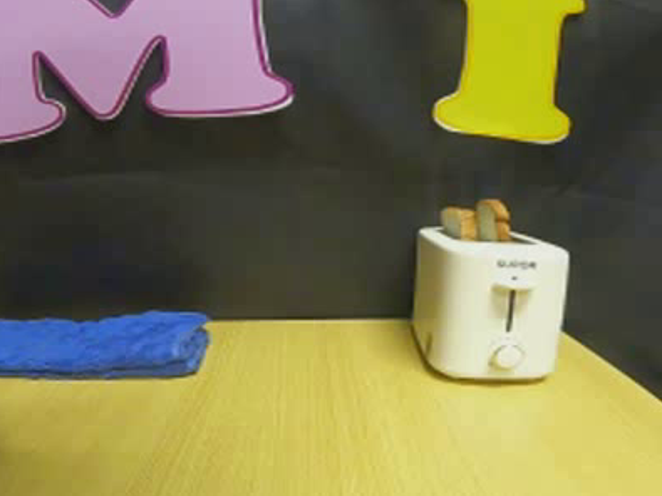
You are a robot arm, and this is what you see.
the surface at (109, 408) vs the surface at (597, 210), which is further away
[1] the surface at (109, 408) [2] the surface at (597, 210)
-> 2
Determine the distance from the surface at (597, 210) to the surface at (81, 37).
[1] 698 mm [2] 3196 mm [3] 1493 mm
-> 1
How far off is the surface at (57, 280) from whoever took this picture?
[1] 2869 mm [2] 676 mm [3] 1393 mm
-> 2
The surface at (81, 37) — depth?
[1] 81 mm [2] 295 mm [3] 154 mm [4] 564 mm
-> 4
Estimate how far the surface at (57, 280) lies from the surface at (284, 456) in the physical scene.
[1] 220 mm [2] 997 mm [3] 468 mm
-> 3
